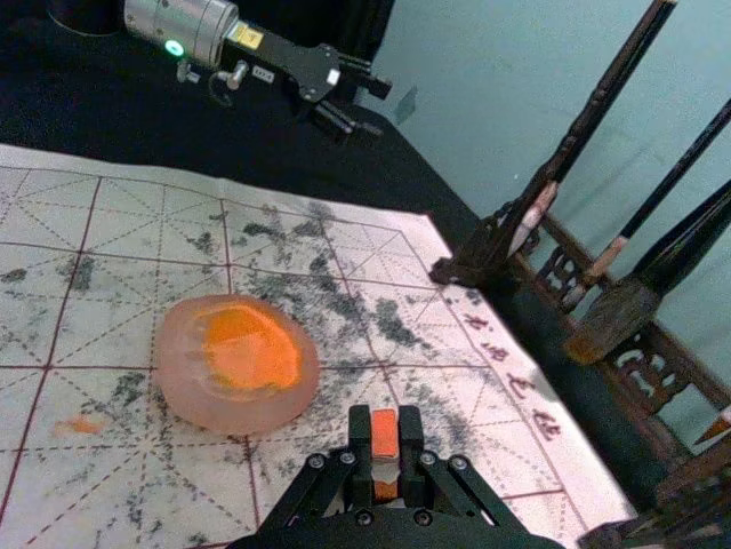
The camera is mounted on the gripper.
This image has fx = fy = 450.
As far as I can tell, the block at (x=384, y=434) is 148 mm from the camera.
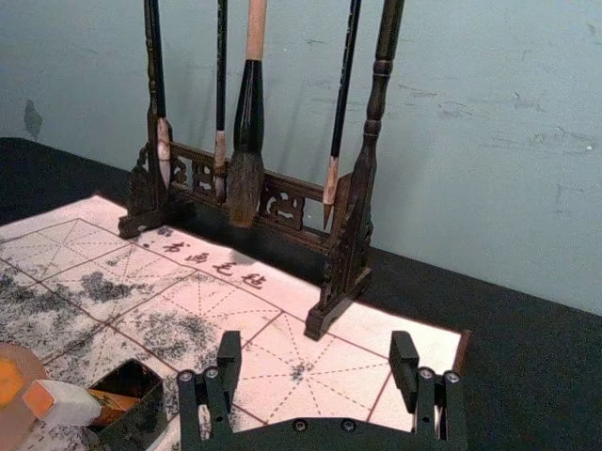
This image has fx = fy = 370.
As far as I can tell, the white block at (x=68, y=404) is 159 mm from the camera.
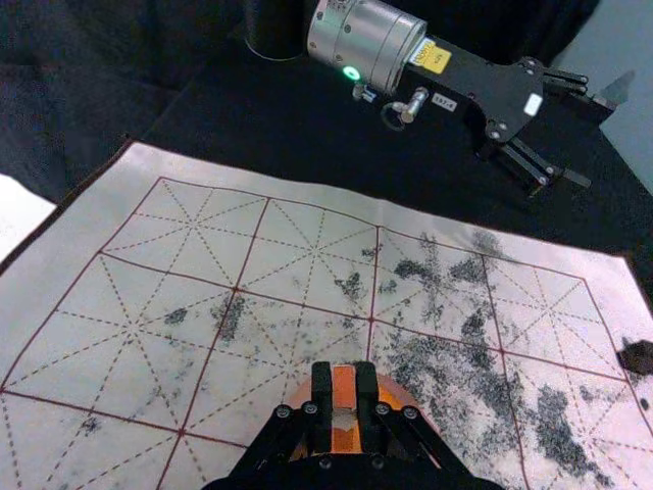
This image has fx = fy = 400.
As far as I can tell, the spot at pixel (x=538, y=181) is 255 mm from the camera.
